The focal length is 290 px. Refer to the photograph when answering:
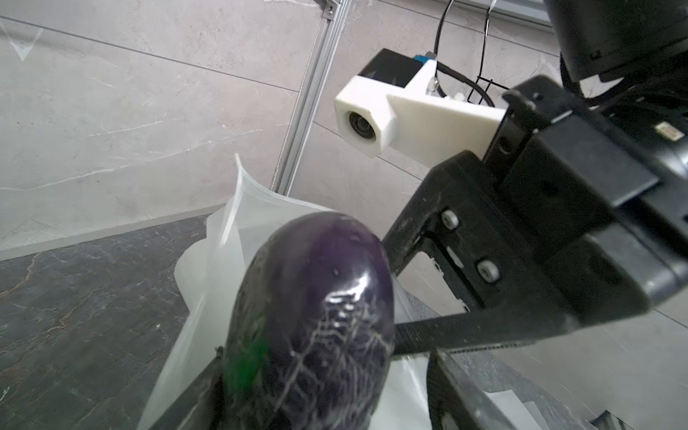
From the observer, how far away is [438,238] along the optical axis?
0.386 feet

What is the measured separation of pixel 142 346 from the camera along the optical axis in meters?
0.282

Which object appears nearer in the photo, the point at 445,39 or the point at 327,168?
the point at 445,39

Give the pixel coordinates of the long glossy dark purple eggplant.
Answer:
(312,318)

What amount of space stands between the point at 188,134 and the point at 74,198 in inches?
6.66

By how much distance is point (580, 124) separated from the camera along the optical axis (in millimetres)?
84

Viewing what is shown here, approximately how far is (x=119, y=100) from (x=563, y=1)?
0.437 metres

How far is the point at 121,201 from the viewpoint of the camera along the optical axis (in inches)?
16.02

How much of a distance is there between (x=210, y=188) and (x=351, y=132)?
0.455 metres

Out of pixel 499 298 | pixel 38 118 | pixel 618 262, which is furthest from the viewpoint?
pixel 38 118

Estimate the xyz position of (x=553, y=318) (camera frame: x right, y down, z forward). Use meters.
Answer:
(0.061, 0.028, 0.088)

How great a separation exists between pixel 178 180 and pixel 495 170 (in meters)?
0.496

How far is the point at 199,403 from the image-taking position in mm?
66

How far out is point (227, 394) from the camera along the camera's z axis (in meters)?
0.071

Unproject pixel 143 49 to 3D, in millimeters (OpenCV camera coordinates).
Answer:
(-248, -192, 339)

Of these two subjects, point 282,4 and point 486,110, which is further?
point 282,4

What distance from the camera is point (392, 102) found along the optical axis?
0.141 meters

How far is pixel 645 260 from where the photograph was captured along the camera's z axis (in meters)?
0.071
